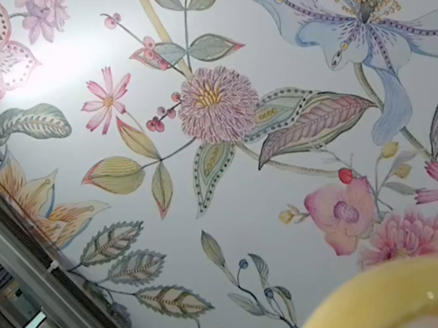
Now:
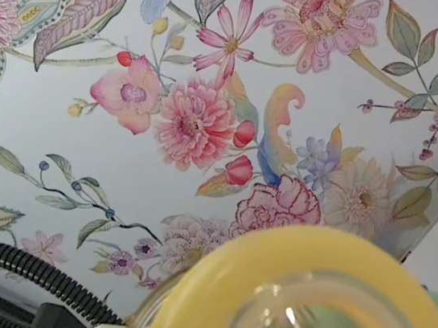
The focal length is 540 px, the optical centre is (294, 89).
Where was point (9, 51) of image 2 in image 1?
[239, 145]
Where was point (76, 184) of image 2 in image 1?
[269, 291]
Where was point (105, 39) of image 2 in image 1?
[331, 152]
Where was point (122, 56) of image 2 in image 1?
[344, 173]
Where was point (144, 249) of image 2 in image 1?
out of view
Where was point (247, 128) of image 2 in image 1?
out of view
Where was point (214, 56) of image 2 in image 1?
out of view
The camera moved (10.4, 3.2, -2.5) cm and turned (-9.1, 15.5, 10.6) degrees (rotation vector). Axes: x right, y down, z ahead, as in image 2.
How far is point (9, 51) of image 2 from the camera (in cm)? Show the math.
In image 1: (239, 145)
Lens distortion: small
Without the rotation = (239, 145) rotated by (9.1, -15.5, -10.6) degrees = (89, 84)
Shift in x = 89 - 9 = 80 px
Pixels from centre = 89 - 294 = -205 px
Depth = (focal length * move right - pixels from centre * move ahead) / shift = (540 * 10.4 - (-205) * (-2.5)) / 80 = (5616 - 512.5) / 80 = 5103.5 / 80 = 63.8 cm
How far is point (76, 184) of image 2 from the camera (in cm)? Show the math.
In image 1: (269, 291)
Lens distortion: small, but non-square pixels can throw off triangulation
Depth ~ 72.0 cm
